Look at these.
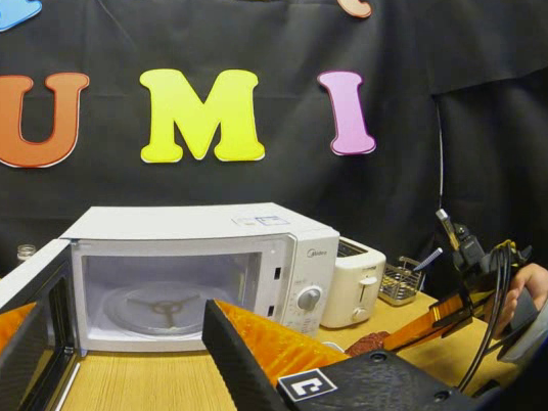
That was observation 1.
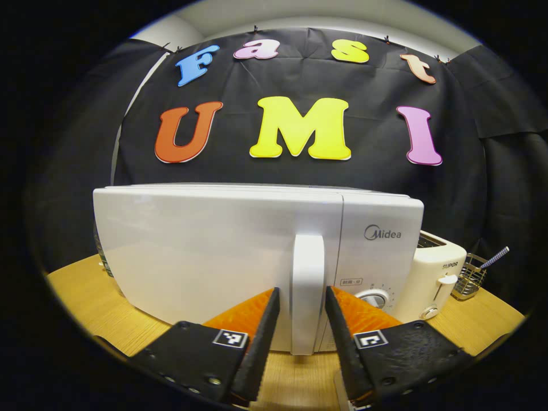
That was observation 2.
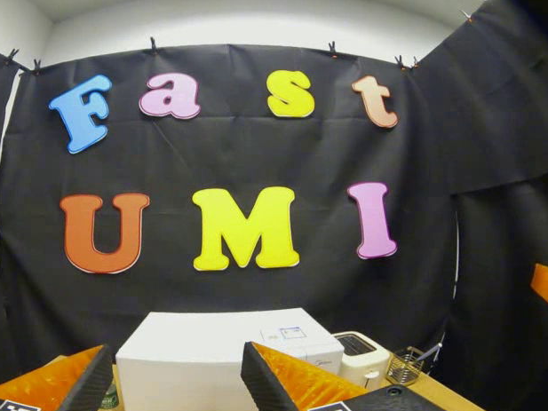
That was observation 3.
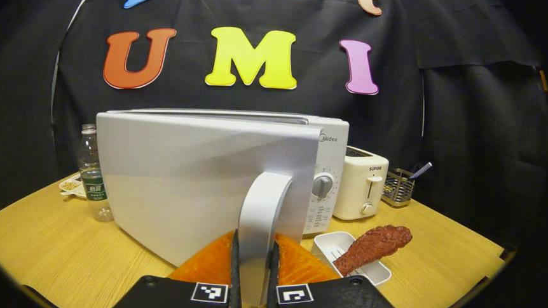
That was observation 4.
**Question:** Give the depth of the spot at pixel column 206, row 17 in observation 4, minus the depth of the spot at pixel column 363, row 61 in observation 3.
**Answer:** -51.5 centimeters

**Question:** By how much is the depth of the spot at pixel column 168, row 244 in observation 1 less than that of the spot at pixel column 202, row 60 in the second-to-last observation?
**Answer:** 57.7 centimeters

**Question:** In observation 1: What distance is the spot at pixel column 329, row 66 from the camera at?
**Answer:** 94.4 centimeters

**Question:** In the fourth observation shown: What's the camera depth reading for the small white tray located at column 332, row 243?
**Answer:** 30.9 centimeters

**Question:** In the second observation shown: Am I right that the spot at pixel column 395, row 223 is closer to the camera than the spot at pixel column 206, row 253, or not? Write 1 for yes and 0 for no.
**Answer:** 1

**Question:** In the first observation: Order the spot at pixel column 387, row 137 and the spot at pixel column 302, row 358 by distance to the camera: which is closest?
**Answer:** The spot at pixel column 302, row 358

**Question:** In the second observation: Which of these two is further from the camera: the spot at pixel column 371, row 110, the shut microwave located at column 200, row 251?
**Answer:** The spot at pixel column 371, row 110

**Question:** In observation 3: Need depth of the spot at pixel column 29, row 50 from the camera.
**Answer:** 76.5 centimeters

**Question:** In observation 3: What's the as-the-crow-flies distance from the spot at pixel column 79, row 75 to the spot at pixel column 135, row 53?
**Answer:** 25.5 centimeters

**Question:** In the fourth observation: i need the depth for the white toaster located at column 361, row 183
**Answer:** 37.8 centimeters

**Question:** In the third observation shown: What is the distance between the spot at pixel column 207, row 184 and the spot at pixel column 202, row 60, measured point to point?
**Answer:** 59.4 centimeters

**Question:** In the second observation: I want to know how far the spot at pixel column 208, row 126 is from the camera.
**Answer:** 61.1 centimeters

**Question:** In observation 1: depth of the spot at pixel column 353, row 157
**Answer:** 98.2 centimeters

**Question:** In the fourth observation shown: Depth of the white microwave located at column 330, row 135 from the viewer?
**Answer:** 29.4 centimeters

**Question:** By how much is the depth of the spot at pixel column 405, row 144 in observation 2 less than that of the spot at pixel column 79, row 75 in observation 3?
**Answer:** 33.6 centimeters

